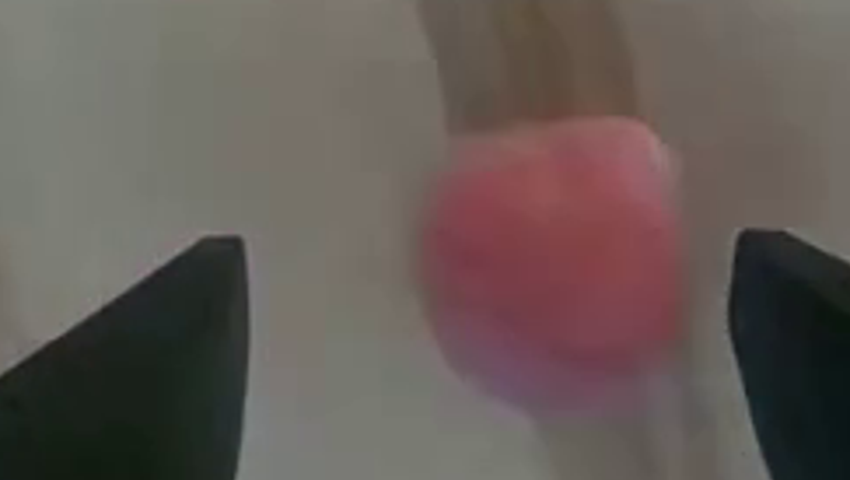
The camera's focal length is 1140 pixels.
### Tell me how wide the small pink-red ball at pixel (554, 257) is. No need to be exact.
3 cm wide.

